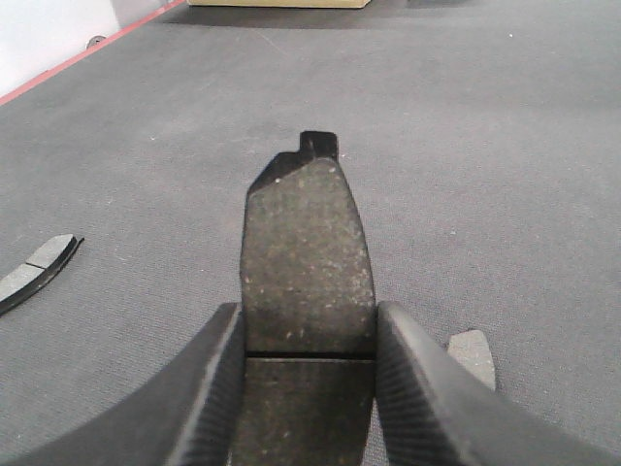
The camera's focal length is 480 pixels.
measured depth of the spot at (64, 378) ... 39.0 centimetres
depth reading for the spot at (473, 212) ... 47.6 centimetres
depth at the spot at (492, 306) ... 38.7 centimetres
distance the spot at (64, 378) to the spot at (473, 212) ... 39.4 centimetres
